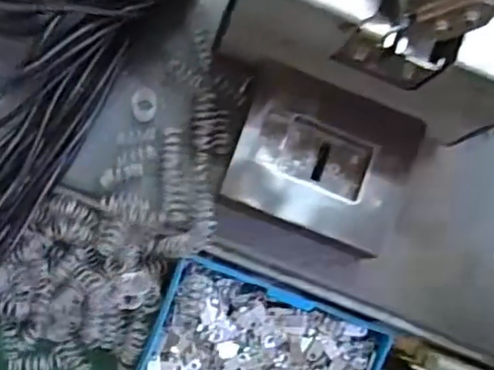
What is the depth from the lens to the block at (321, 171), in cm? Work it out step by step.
Edges: (312, 76), (254, 247)
Actual span parallel to the image plane ~ 8.6 cm
Span in pixels = sqrt((312 - 254)**2 + (247 - 76)**2) = 181 px
Focal length ~ 620 px
Distance = focal length * actual span / span in pixels = 620 * 8.6 / 181 = 29.5 cm
